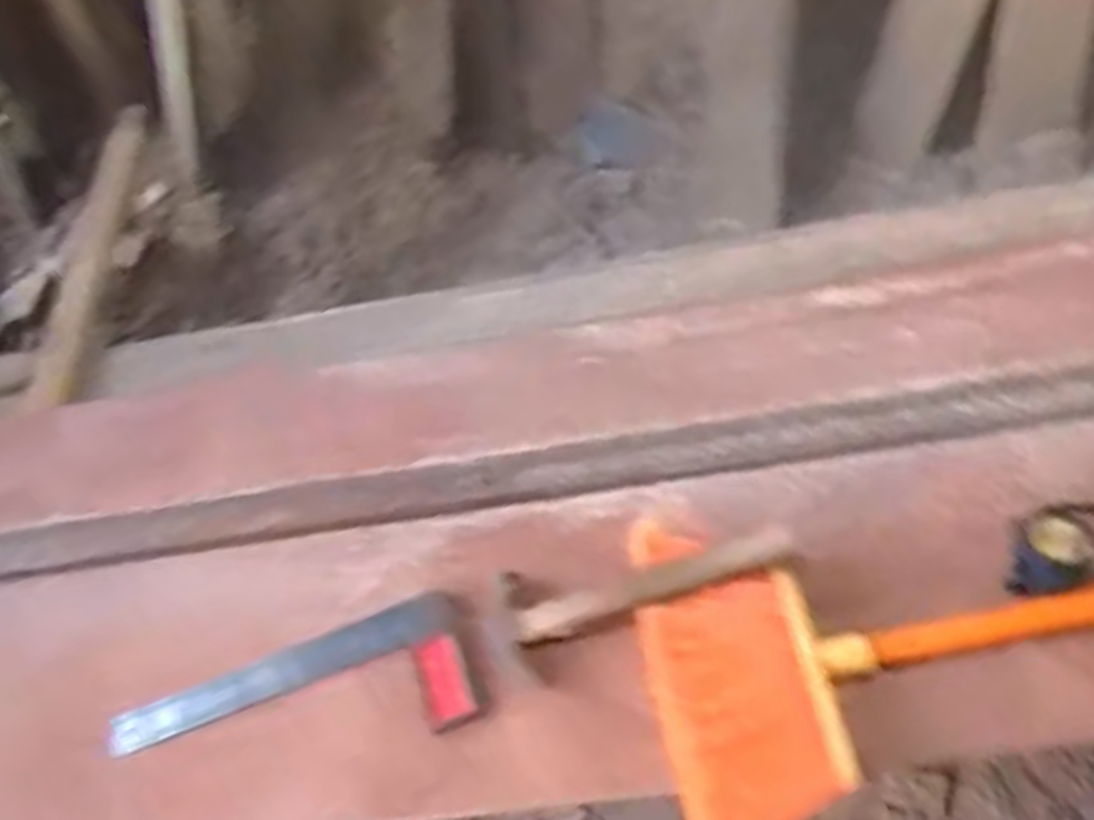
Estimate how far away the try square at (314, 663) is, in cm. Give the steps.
Edges: (107, 751), (459, 635)
True size ≈ 31.5 cm
Apparent size = √((459 - 107)² + (751 - 635)²) = 371 px
Focal length ≈ 1090 px
Distance from the camera = focal length · true size / apparent size = 1090 · 31.5 / 371 = 92.5 cm
